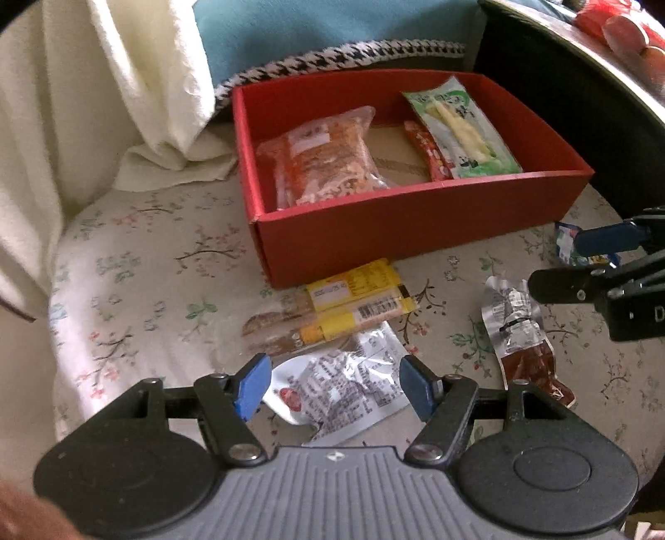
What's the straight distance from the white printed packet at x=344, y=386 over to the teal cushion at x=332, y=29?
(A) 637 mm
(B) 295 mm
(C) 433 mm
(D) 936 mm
B
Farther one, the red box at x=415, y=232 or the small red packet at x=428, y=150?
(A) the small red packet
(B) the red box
A
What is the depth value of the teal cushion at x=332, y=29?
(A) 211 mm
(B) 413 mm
A
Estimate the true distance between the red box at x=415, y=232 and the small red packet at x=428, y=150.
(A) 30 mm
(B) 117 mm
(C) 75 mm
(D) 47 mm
B
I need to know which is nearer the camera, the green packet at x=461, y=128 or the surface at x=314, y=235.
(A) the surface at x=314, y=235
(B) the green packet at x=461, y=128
A
